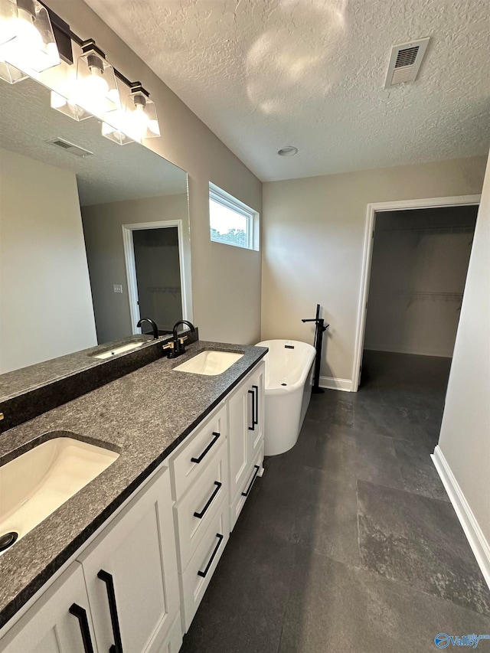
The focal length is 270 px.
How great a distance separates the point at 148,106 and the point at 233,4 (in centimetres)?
54

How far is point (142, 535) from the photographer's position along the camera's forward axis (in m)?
0.75

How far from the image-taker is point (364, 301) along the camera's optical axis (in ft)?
9.94

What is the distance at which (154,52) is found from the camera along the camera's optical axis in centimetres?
131

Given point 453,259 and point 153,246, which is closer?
point 153,246

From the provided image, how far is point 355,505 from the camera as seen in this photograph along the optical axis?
1707 mm

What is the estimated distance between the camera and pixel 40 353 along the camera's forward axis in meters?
1.03

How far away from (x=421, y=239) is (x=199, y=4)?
4641 mm

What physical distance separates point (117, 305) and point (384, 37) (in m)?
1.76

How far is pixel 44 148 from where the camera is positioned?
100 cm

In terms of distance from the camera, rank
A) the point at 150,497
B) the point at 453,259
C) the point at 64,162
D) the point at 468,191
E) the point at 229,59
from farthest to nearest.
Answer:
the point at 453,259 → the point at 468,191 → the point at 229,59 → the point at 64,162 → the point at 150,497

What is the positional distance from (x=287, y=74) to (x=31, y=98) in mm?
1215

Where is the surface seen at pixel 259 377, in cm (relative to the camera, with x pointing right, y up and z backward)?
(9, -33, -172)

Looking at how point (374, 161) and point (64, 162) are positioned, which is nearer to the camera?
point (64, 162)

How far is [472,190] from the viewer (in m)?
2.51

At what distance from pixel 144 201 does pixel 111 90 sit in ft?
1.55

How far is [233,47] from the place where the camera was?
1.27 meters

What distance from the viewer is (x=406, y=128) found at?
77.5 inches

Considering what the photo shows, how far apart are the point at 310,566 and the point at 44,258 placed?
1865mm

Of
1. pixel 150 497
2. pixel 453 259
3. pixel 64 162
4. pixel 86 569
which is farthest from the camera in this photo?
pixel 453 259

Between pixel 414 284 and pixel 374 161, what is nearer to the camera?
pixel 374 161

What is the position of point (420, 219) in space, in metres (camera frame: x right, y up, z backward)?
(2.90, 1.77, -4.42)

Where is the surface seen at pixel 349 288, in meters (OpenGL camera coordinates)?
(1.20, 0.44, -3.07)
